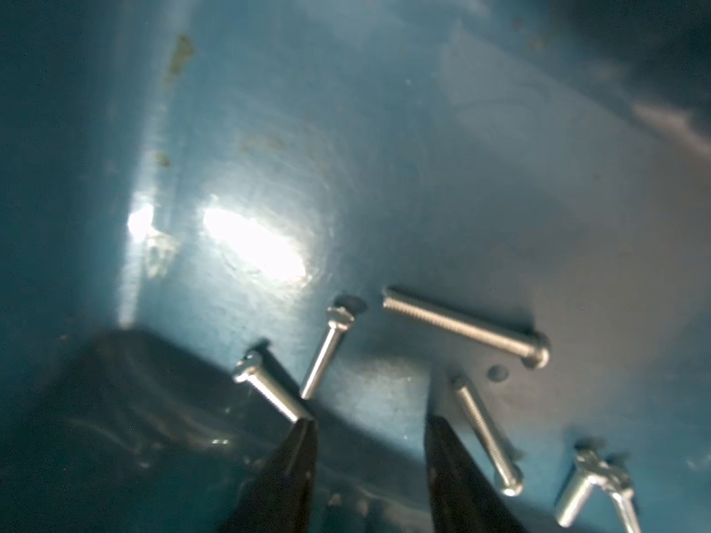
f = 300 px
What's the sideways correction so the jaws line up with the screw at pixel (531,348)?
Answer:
1.7 in to the right.
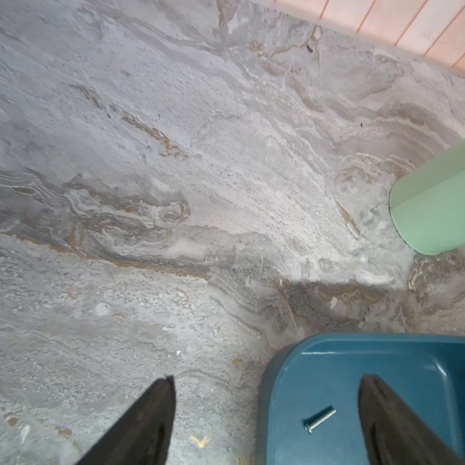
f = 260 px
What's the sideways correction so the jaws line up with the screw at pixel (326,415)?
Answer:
2.1 in to the right.
